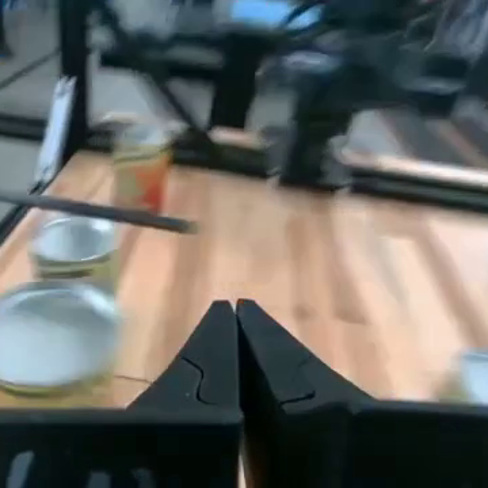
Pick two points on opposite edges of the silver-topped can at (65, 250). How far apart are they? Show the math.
Physical size ~ 6.4 cm
Edges: (29, 245), (113, 257)
Apparent size = sqrt((113 - 29)**2 + (257 - 245)**2) = 85 px
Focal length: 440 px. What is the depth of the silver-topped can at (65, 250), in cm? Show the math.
Depth = focal length * physical size / apparent size = 440 * 6.4 / 85 = 33.1 cm
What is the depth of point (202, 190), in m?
0.64
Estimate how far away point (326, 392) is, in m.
0.06
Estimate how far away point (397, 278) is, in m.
0.52
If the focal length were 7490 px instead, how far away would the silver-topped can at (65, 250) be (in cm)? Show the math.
Depth = focal length * physical size / apparent size = 7490 * 6.4 / 85 = 564.0 cm
